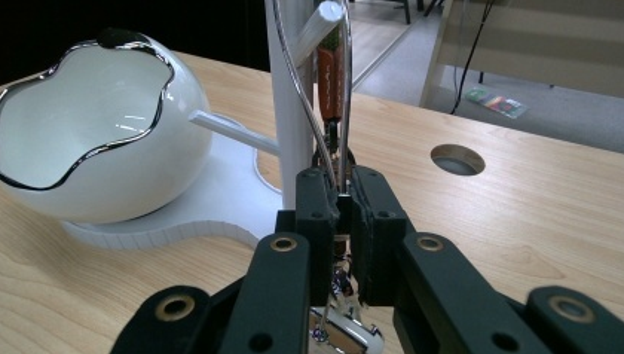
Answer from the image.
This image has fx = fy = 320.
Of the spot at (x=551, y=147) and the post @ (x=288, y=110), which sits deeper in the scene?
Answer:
the spot at (x=551, y=147)
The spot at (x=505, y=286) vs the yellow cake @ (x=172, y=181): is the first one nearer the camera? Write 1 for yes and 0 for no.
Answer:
I can't see the yellow cake here.
